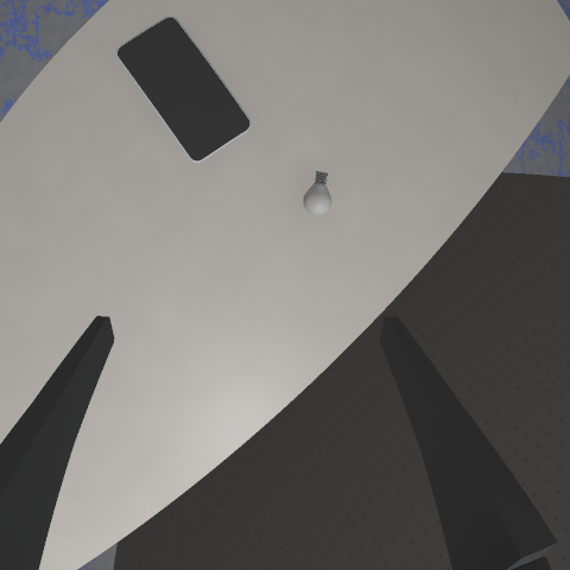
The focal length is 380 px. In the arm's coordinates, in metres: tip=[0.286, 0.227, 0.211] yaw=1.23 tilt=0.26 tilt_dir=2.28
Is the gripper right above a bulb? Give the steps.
Bulb: pixel (317, 196)
Where the gripper would land: (214, 231)
Offset right in the image: about 0.106 m
Offset up in the image: about 0.040 m
Image right, in the arm's axes = (cos(yaw), sin(yaw)) = (cos(1.23), sin(1.23)) = (0.334, 0.942)
Image up, in the arm's axes = (-sin(yaw), cos(yaw)) = (-0.942, 0.334)
Move = offset right * image right + offset up * image up = 0.106 * (0.334, 0.942) + 0.040 * (-0.942, 0.334) = (-0.002, 0.113) m
Goal = tip + move = (0.286, 0.227) + (-0.002, 0.113) = (0.284, 0.340) m
Distance to move = sqrt((-0.002)^2 + 0.113^2) = 0.113 m
Lined up (within 0.02 m)? 0.113 >= 0.02, so no
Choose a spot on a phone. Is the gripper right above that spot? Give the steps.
Phone: pixel (184, 89)
Where the gripper would land: (214, 231)
Offset right in the image: about -0.030 m
Offset up in the image: about 0.154 m
Image right, in the arm's axes = (cos(yaw), sin(yaw)) = (cos(1.23), sin(1.23)) = (0.334, 0.942)
Image up, in the arm's axes = (-sin(yaw), cos(yaw)) = (-0.942, 0.334)
Move = offset right * image right + offset up * image up = -0.030 * (0.334, 0.942) + 0.154 * (-0.942, 0.334) = (-0.155, 0.023) m
Goal = tip + move = (0.286, 0.227) + (-0.155, 0.023) = (0.131, 0.250) m
Distance to move = sqrt((-0.155)^2 + 0.023^2) = 0.157 m
Lined up (within 0.02 m)? 0.157 >= 0.02, so no
